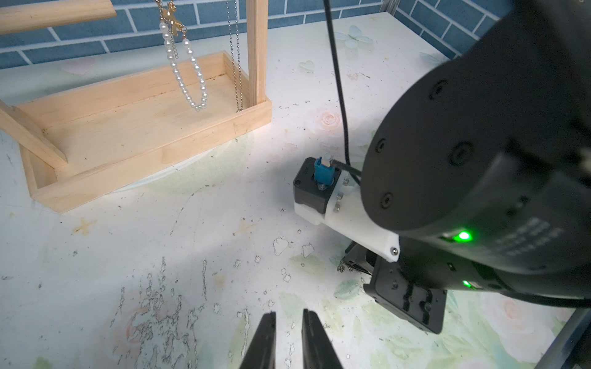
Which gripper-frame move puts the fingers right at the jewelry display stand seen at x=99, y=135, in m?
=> 0.269 meters left, 0.030 meters up, 0.239 meters forward
